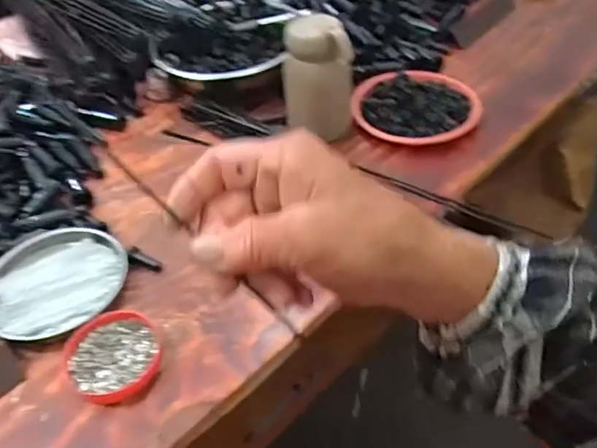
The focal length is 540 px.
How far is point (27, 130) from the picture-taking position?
0.704 m

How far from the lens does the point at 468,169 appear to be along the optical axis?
2.081 ft

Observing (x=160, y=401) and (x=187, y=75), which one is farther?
(x=187, y=75)

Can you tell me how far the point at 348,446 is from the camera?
1.160 metres

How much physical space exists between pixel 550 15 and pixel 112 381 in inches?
35.18

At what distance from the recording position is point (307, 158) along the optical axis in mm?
247

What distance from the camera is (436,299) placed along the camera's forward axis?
0.264 m

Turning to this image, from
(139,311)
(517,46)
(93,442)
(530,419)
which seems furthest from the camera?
(517,46)

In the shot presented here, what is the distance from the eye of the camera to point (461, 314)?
0.267 meters

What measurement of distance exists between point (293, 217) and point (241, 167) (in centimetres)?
4.3

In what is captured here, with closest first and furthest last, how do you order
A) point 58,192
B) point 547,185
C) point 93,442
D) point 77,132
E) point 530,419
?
1. point 530,419
2. point 93,442
3. point 58,192
4. point 77,132
5. point 547,185

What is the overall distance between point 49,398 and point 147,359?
0.085 m

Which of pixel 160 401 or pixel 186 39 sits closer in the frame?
pixel 160 401

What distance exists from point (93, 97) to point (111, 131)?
0.064 meters

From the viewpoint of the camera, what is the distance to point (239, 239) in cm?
24.6

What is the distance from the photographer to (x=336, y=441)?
3.855 ft

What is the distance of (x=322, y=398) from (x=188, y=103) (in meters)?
0.806

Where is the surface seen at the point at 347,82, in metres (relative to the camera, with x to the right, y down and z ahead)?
(0.058, -0.168, 0.639)

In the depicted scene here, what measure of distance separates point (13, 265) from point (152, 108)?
308 mm

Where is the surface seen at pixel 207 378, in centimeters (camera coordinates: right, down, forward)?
(-7.6, 12.8, 45.0)

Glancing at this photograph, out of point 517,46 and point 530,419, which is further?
point 517,46

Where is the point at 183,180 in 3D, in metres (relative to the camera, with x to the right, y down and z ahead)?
(-0.056, -0.021, 0.265)

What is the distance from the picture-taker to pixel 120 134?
2.354 feet
